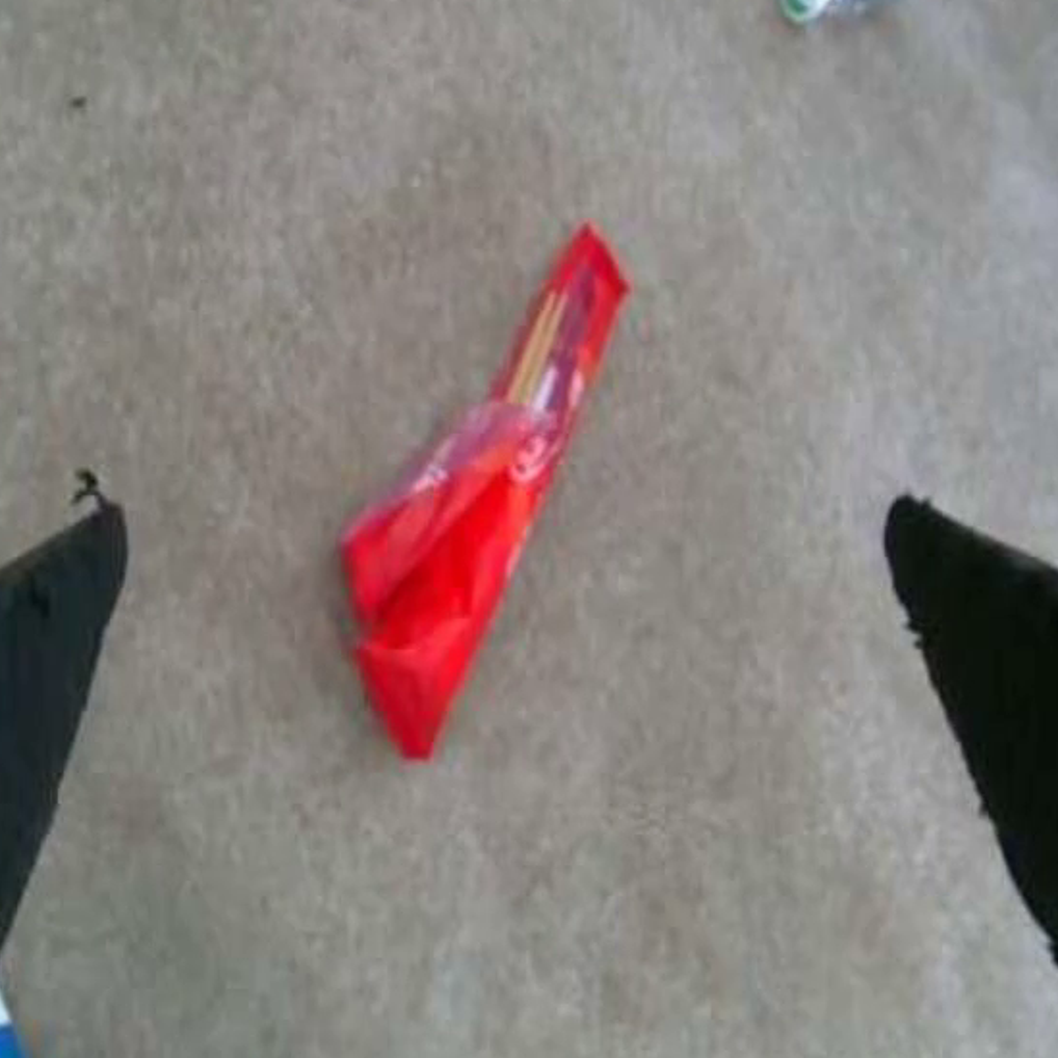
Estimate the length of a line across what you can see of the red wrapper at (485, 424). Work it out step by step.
Actual size ≈ 22.1 cm
Edge pixels: (367, 688), (565, 249)
Apparent size = √((565 - 367)² + (688 - 249)²) = 482 px
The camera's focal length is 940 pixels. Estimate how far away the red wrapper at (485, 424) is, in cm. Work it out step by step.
Distance from the camera = focal length · actual size / apparent size = 940 · 22.1 / 482 = 43.1 cm
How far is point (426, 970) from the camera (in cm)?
38.9
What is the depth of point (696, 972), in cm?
45.1
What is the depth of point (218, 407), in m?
0.406
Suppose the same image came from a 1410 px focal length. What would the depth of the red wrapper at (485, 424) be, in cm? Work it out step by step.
Distance from the camera = focal length · actual size / apparent size = 1410 · 22.1 / 482 = 64.6 cm
